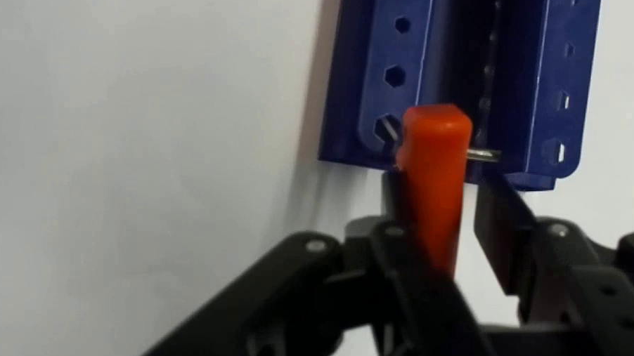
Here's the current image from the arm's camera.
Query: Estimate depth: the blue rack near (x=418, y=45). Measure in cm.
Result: 22.1 centimetres
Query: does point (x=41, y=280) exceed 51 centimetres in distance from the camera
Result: No
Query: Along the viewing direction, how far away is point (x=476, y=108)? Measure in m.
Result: 0.258 metres
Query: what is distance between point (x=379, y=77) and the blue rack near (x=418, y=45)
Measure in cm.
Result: 2.3 centimetres
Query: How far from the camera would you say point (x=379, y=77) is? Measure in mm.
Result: 219 millimetres
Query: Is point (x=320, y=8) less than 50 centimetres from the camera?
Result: Yes
